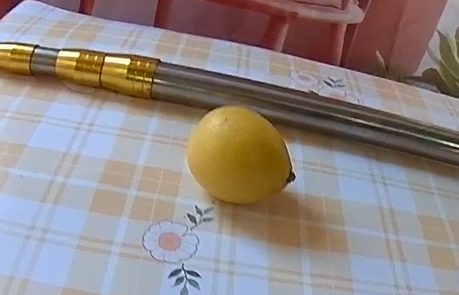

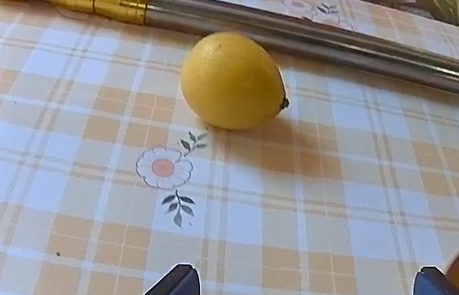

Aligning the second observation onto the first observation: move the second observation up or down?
Down.
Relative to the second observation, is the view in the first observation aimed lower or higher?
Higher.
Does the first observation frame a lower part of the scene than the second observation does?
No.
